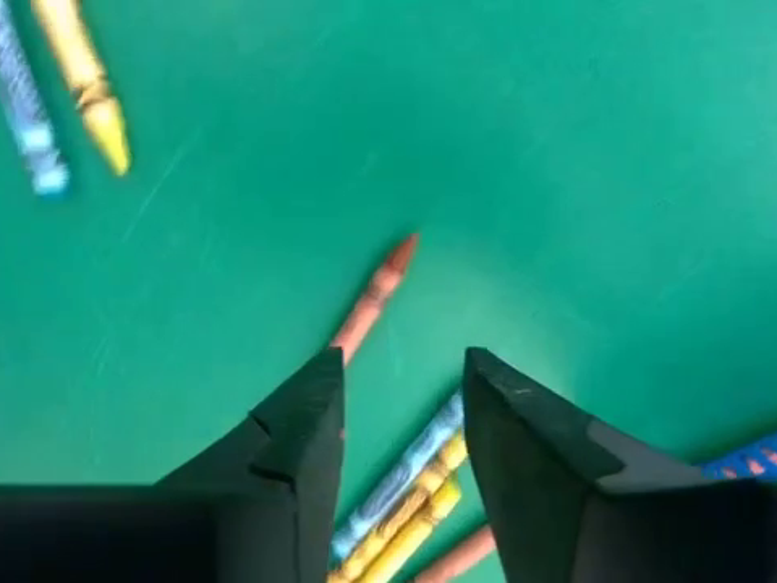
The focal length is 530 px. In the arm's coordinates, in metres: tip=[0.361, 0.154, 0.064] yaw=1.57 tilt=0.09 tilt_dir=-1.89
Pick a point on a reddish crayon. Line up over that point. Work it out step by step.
Reddish crayon: pixel (371, 303)
Where the gripper would land: (414, 280)
Offset right in the image: about -0.014 m
Offset up in the image: about -0.005 m
Image right, in the arm's axes = (cos(yaw), sin(yaw)) = (cos(1.57), sin(1.57)) = (0.001, 1.000)
Image up, in the arm's axes = (-sin(yaw), cos(yaw)) = (-1.000, 0.001)
Move = offset right * image right + offset up * image up = -0.014 * (0.001, 1.000) + (-0.005) * (-1.000, 0.001) = (0.005, -0.014) m
Goal = tip + move = (0.361, 0.154) + (0.005, -0.014) = (0.366, 0.140) m
Length of the move = sqrt(0.005^2 + (-0.014)^2) = 0.015 m
Already lined up (within 0.02 m)? 0.015 < 0.02, so yes
